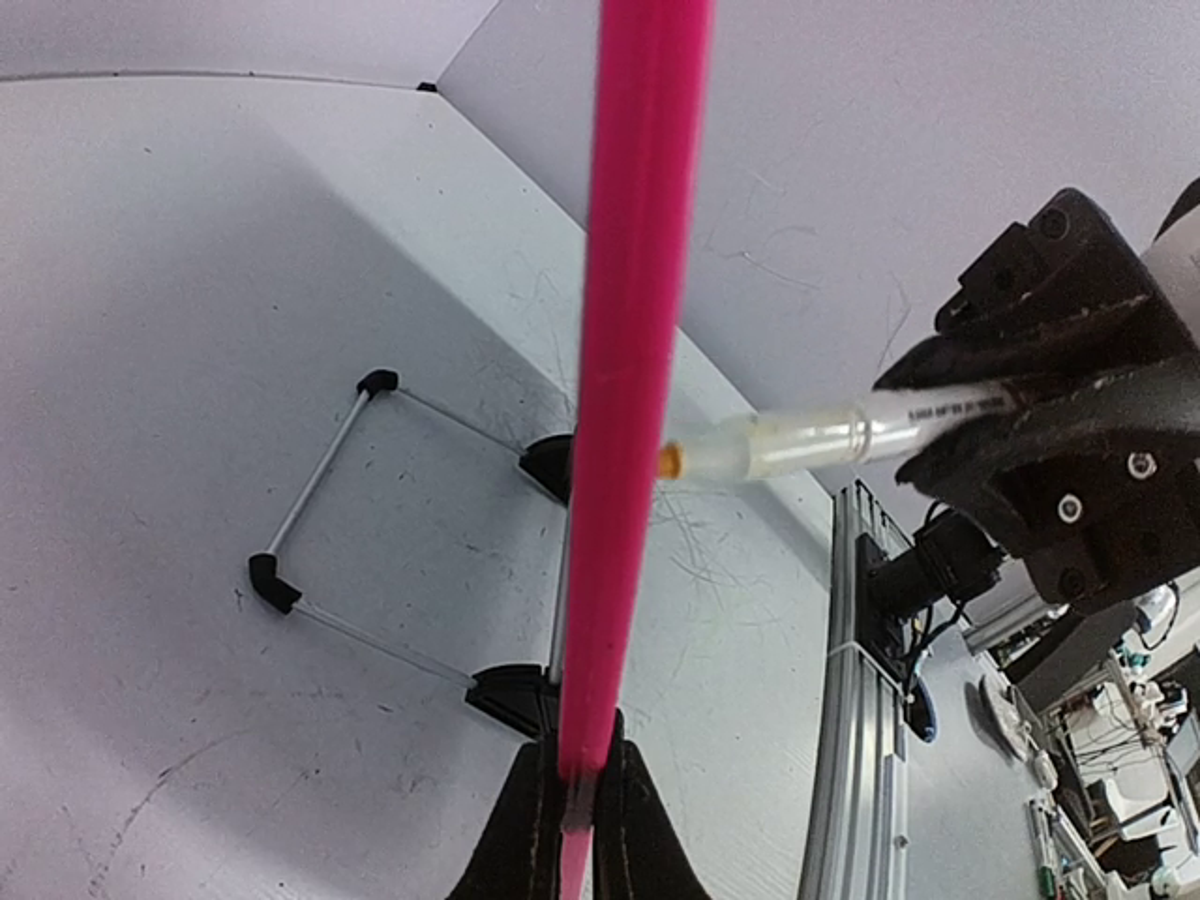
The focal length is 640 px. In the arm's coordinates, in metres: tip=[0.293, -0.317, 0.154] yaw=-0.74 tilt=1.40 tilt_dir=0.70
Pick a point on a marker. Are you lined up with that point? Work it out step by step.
Marker: pixel (889, 422)
Spot straight below the gripper: (304, 870)
Offset right in the picture ≈ 0.002 m
Offset up in the picture ≈ 0.025 m
Picture right, in the arm's axes = (cos(yaw), sin(yaw)) = (cos(-0.74), sin(-0.74)) = (0.738, -0.674)
Picture up, in the arm's axes = (-sin(yaw), cos(yaw)) = (0.674, 0.738)
Move = offset right × picture right + offset up × picture up = 0.002 × (0.738, -0.674) + 0.025 × (0.674, 0.738) = (0.018, 0.017) m
Target = tip + move = (0.293, -0.317) + (0.018, 0.017) = (0.311, -0.300) m
Distance to move = √(0.018² + 0.017²) = 0.025 m
Lined up (within 0.02 m)? 0.025 ≥ 0.02, so no
